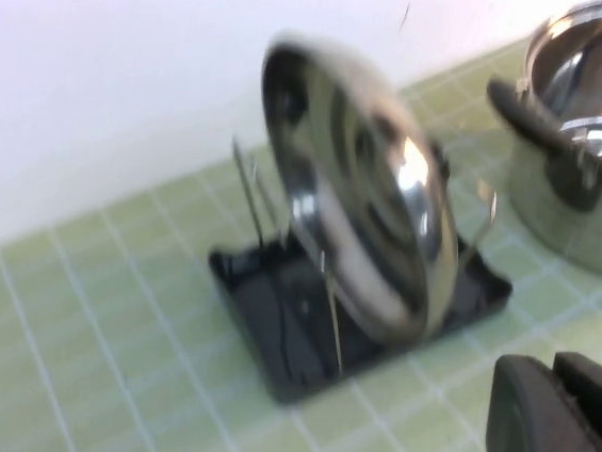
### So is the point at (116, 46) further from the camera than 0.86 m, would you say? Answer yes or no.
No.

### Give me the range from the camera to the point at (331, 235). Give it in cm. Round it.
50

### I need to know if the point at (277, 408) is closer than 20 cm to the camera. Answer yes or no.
No.

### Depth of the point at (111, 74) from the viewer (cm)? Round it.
50

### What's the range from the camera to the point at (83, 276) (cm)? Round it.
54

